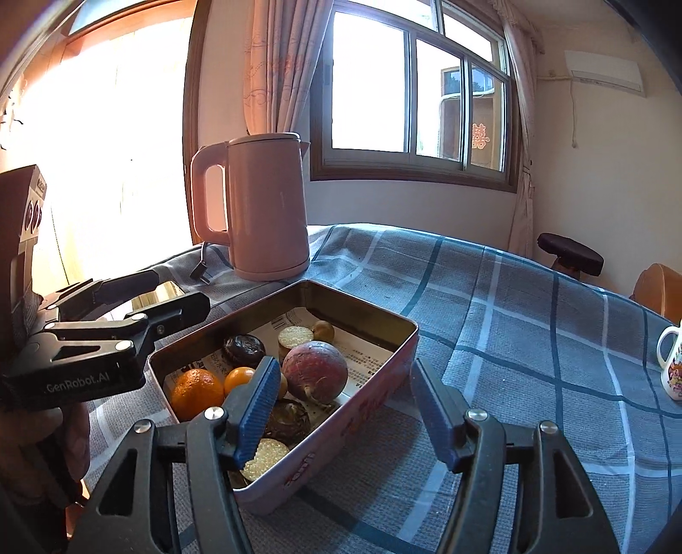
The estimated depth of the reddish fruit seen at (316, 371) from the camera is 18 cm.
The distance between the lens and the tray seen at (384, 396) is 20 cm.
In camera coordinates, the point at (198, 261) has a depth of 42 cm.
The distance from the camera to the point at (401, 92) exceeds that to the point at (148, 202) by 32 cm.
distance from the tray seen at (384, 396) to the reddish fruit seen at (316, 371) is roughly 6 cm
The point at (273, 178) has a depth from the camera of 35 cm.
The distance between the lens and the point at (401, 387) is 22 cm.
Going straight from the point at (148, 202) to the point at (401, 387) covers 116 cm.
